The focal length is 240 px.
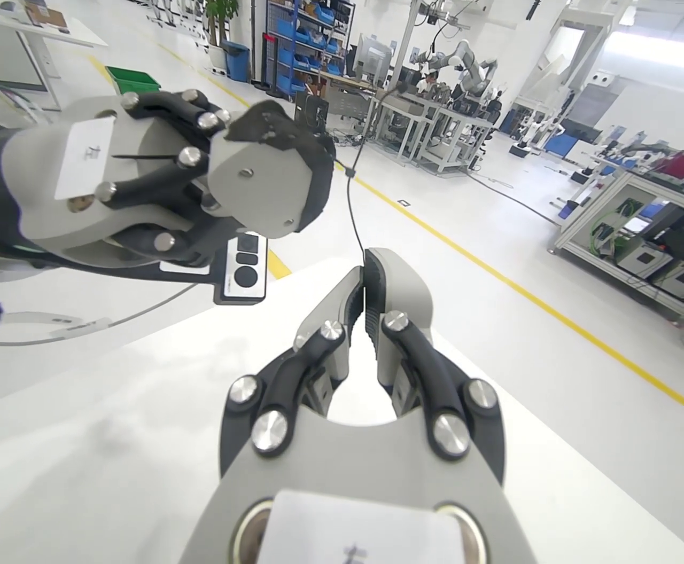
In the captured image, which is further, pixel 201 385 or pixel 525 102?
pixel 525 102

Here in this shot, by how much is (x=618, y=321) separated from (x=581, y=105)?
4.96 meters

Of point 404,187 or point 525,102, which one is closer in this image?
point 404,187

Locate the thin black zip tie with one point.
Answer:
(350, 213)

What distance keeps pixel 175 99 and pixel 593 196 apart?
11.295ft

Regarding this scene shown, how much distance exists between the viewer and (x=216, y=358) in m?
0.33

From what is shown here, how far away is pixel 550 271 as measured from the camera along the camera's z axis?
2.34 meters

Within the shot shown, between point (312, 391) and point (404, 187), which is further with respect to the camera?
point (404, 187)

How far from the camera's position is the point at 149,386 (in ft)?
0.94

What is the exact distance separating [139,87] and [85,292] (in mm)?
1574

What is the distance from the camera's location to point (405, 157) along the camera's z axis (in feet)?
12.26

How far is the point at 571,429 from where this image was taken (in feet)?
3.83

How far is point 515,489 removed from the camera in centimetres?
32.0

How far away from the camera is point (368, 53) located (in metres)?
3.46

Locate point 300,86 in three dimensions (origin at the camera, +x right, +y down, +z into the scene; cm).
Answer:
(-111.3, -318.3, 427.3)

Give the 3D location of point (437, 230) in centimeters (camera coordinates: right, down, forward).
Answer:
(72.5, -32.1, 230.3)

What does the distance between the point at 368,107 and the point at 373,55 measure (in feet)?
2.21

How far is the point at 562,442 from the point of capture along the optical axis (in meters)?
0.39
